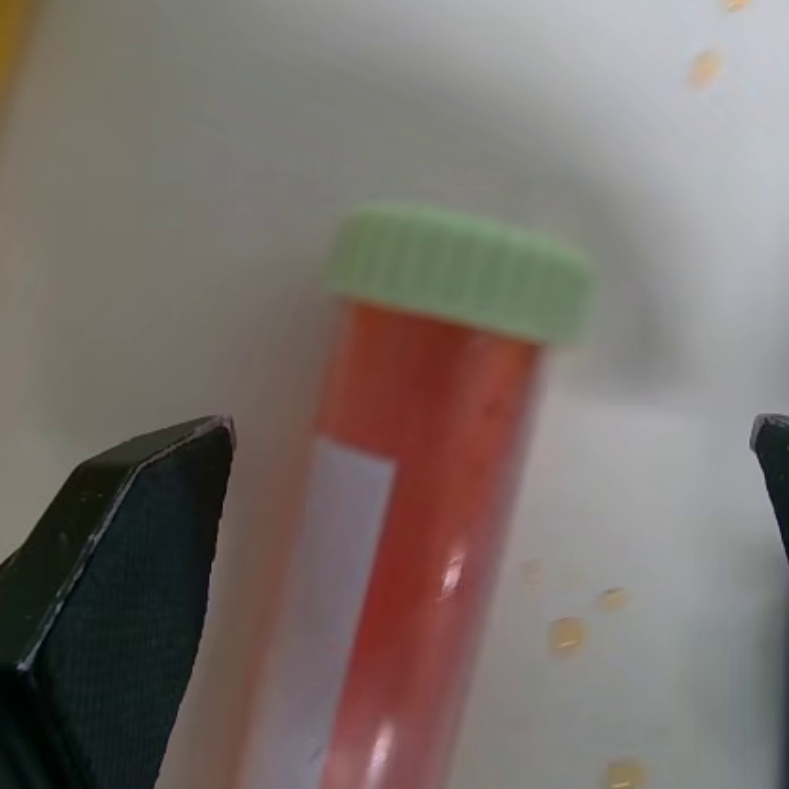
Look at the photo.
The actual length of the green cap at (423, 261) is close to 0.038 metres.
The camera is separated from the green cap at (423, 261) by 0.095 metres.
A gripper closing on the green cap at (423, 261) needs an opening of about 0.014 metres.
